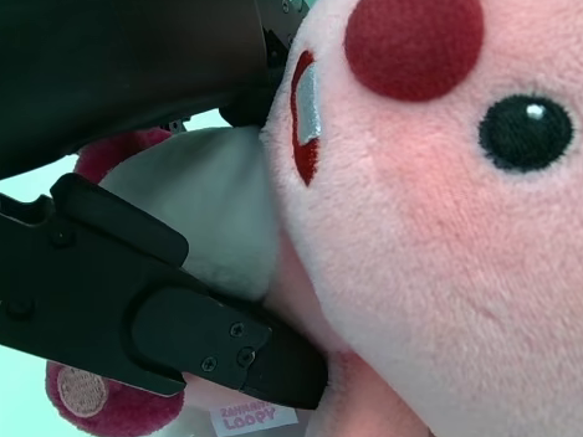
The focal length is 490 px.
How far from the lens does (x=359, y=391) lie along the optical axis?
9.5 cm

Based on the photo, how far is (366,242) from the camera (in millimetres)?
71

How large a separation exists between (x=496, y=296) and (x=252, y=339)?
0.153ft

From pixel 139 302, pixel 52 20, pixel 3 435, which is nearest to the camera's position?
pixel 52 20

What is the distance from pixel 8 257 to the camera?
0.238ft

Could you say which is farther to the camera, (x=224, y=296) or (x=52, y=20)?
(x=224, y=296)

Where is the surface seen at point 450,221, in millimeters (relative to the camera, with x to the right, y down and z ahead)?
(20, 0, 64)

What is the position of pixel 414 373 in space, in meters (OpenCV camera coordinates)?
(0.018, 0.023, 0.073)

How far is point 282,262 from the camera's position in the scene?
9.3cm

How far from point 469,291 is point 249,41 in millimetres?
53

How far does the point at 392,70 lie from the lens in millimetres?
66

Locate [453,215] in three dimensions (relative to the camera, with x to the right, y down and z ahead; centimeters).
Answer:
(2.1, 0.0, 6.4)

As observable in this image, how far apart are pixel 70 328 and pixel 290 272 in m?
0.04

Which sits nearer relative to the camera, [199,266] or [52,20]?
[52,20]

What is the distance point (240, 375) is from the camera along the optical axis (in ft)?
0.31

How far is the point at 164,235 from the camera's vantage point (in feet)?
0.28

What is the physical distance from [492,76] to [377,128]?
0.053ft

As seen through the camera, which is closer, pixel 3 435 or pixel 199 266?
pixel 199 266

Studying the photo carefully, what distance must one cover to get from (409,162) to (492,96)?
0.01 meters

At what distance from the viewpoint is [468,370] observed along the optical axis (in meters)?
0.07

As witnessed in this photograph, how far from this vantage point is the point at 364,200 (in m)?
0.07

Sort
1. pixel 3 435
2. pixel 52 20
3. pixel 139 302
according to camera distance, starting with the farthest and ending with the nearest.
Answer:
pixel 3 435 → pixel 139 302 → pixel 52 20
